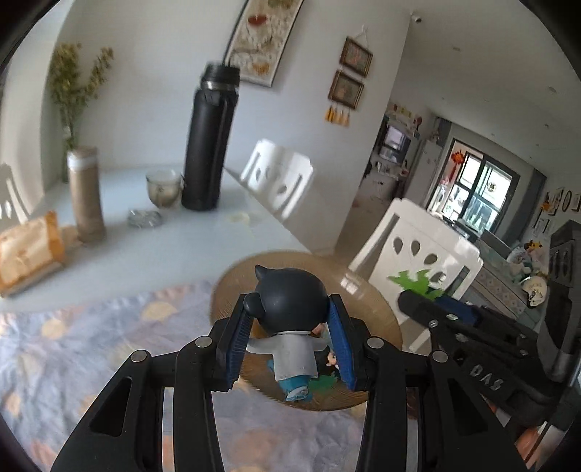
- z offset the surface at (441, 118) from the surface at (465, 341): 144.0 inches
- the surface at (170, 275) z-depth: 13.9 inches
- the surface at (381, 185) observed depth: 161.5 inches
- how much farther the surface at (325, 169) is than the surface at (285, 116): 14.7 inches
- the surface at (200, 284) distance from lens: 14.1 inches
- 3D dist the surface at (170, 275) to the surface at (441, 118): 233.3 inches
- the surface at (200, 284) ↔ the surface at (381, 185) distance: 174.3 inches
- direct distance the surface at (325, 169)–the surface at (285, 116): 19.0 inches
